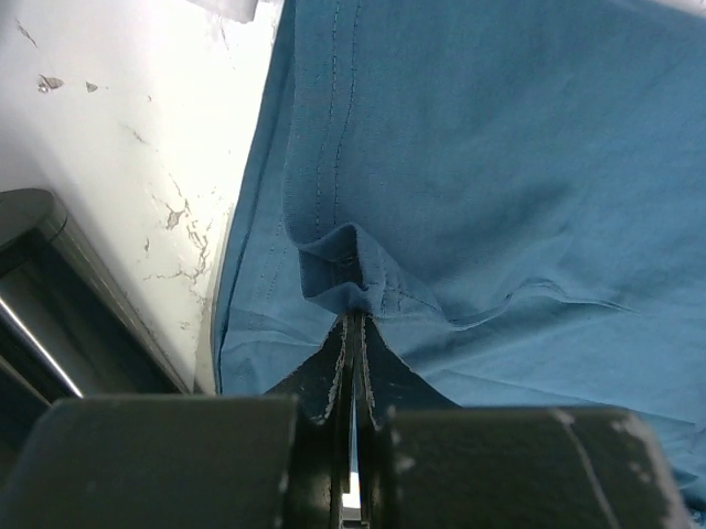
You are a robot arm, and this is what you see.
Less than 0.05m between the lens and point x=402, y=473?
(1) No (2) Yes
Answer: (2)
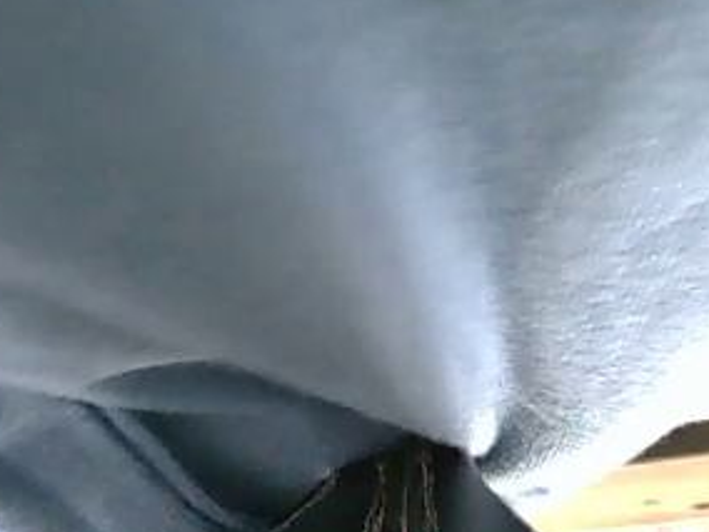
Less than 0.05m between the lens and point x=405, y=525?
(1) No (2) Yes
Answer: (1)
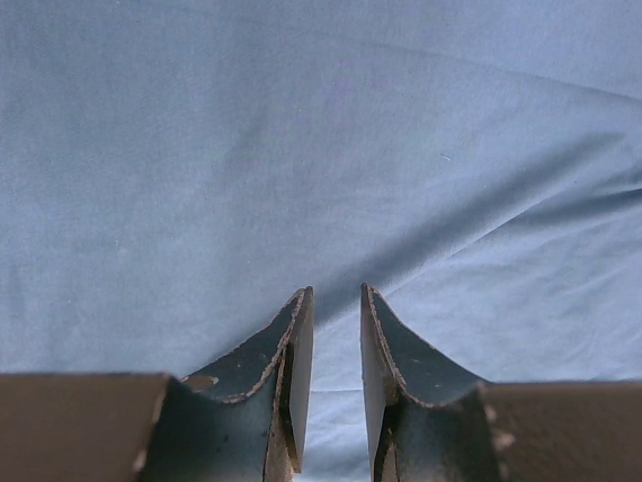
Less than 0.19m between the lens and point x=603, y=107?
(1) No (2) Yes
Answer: (1)
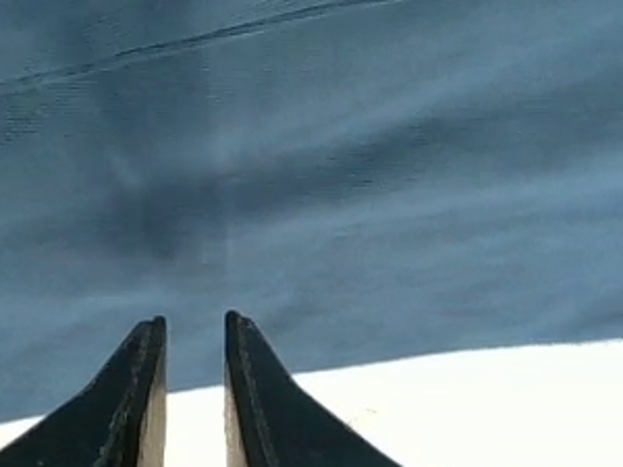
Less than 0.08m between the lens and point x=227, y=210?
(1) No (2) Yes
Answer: (1)
